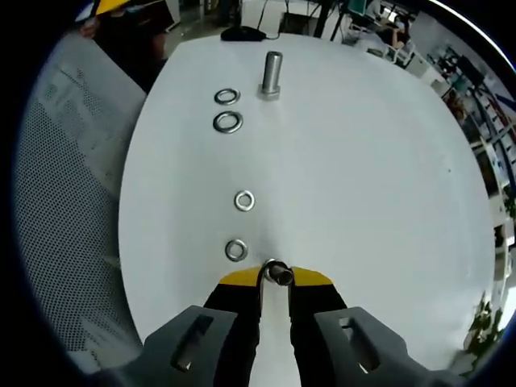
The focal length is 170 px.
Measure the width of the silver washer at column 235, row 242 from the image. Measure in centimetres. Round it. 2 cm.
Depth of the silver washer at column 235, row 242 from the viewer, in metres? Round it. 0.14 m.
